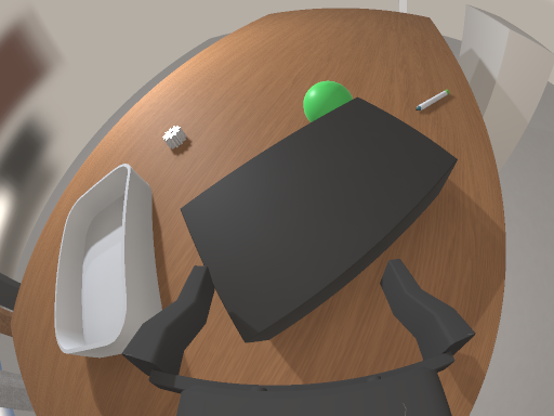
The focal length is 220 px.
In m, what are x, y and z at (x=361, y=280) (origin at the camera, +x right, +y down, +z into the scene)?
(0.064, 0.054, 0.150)

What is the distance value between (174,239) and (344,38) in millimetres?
567

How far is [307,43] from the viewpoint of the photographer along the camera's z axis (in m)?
0.42

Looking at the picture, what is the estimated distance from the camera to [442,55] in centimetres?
30.8

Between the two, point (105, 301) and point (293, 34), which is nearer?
point (105, 301)

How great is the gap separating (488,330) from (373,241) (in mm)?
138

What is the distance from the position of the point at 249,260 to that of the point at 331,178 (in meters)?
0.07

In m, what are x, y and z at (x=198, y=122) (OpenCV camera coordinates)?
(-0.127, -0.137, 0.321)

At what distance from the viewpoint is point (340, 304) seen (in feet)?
0.47

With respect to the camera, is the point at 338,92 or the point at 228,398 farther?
the point at 338,92

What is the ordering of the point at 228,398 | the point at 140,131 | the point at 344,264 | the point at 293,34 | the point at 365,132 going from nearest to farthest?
the point at 228,398, the point at 344,264, the point at 365,132, the point at 140,131, the point at 293,34

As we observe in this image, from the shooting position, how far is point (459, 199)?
6.21 inches

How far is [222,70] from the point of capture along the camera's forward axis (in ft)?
1.43

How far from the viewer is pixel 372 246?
4.43 inches

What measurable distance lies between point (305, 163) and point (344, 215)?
0.164 feet

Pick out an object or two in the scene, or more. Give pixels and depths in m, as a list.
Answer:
- gear (174, 137): 0.288 m
- box (313, 213): 0.132 m
- ball (325, 99): 0.194 m
- pen (432, 101): 0.224 m
- tray (100, 268): 0.214 m

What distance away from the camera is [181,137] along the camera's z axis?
0.30 metres

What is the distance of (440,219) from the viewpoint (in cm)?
15.5
